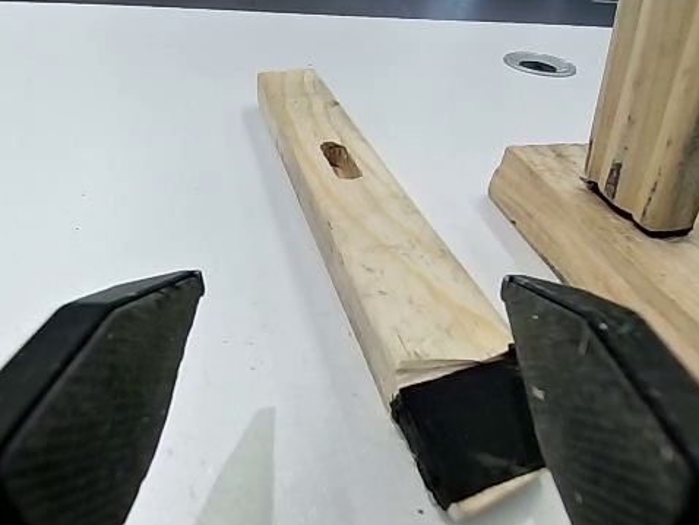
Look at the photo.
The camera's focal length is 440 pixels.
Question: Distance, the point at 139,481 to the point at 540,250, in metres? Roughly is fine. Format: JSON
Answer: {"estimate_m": 0.16}

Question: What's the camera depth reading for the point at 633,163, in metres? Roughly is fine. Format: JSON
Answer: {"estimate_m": 0.15}

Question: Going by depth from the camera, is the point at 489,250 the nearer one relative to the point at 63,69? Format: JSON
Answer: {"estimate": true}

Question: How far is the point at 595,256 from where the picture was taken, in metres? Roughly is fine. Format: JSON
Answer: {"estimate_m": 0.16}

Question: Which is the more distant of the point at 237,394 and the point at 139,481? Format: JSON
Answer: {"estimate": "point at 237,394"}

